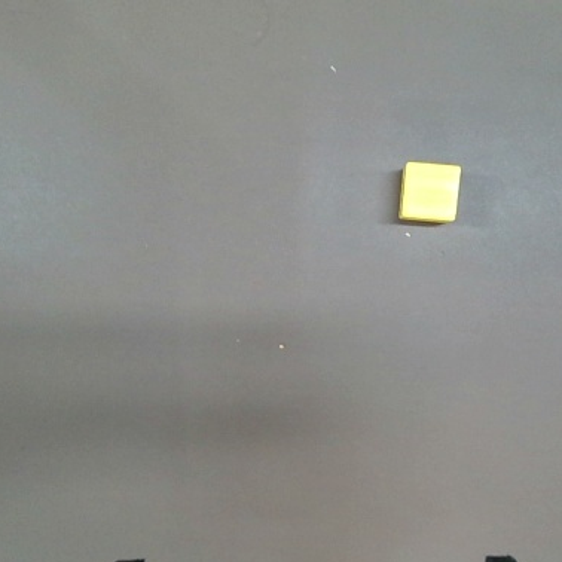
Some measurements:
- With the gripper opened to 4 in, will the small bright yellow cube at (431, 185) fit between the fingers? Format: JSON
- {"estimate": true}
- the depth at the small bright yellow cube at (431, 185) (inches)? Format: JSON
- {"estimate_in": 20.3}
